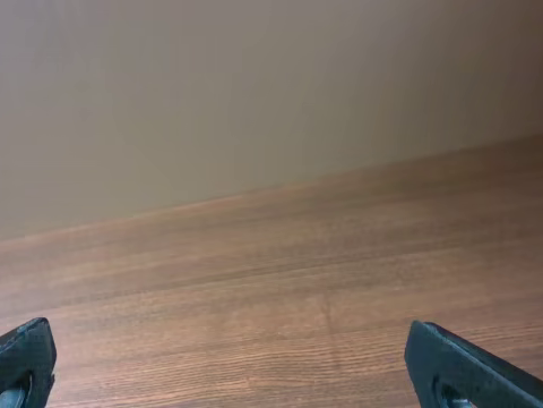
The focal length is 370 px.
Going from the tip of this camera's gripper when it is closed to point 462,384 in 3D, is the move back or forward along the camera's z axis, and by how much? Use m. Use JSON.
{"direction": "back", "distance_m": 0.017}

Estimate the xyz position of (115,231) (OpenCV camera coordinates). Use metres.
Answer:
(-0.256, 0.046, 0.581)

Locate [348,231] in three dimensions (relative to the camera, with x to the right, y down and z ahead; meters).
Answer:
(0.097, 0.035, 0.475)

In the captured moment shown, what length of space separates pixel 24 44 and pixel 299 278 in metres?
0.494

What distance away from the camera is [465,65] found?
0.573m

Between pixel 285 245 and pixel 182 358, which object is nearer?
pixel 182 358

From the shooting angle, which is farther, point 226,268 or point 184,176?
point 184,176

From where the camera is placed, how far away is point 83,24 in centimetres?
48.3

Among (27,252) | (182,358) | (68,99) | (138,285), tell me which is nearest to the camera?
(182,358)

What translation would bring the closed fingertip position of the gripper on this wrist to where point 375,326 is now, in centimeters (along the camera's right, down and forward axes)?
(9.9, 7.4, 23.8)

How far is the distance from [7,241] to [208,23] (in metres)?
0.516

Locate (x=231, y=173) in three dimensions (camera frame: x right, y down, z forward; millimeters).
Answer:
(-69, -50, 615)

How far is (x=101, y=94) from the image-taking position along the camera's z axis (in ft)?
1.742

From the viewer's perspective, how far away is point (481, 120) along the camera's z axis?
2.027 ft

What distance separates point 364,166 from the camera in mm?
634

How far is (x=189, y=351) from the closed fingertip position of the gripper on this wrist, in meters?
0.271

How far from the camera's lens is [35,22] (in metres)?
0.474

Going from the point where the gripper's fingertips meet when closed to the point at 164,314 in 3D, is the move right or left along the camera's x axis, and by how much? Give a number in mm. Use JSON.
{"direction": "left", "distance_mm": 107}

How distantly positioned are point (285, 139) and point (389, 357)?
0.379 m

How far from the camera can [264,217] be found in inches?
21.41

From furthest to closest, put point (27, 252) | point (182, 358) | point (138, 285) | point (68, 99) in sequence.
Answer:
point (27, 252) → point (68, 99) → point (138, 285) → point (182, 358)

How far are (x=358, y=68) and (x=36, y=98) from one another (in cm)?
48.6

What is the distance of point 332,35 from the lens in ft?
1.743

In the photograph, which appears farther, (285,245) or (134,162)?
(134,162)

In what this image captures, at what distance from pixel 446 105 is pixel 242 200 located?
1.162 ft

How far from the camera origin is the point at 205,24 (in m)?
0.503
